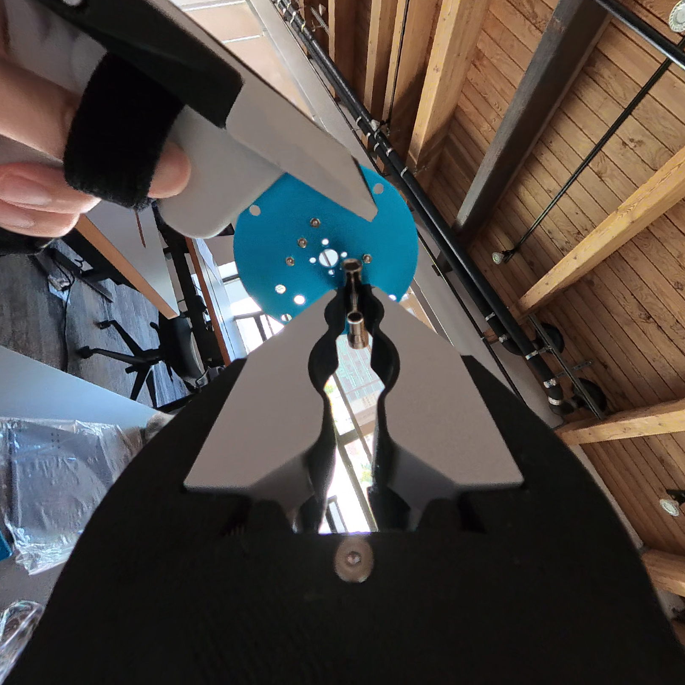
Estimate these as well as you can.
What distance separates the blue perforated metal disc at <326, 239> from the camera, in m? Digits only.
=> 0.14
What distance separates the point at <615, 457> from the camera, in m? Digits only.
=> 3.11
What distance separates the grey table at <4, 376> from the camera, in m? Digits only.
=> 0.43
